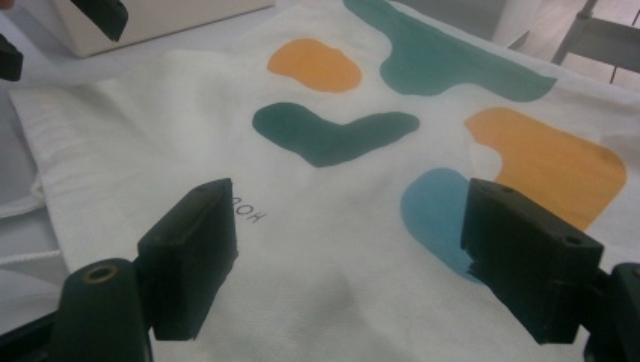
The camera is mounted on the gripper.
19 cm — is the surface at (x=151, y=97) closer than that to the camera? No
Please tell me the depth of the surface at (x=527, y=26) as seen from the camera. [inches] Roughly 79.4 in
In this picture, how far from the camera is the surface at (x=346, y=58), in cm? Roughly 31.1 cm
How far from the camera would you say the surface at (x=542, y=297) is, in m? Roughly 0.071 m
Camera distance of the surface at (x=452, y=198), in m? Roughly 0.179 m
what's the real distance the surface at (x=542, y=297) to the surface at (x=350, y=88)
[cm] Roughly 24.0 cm
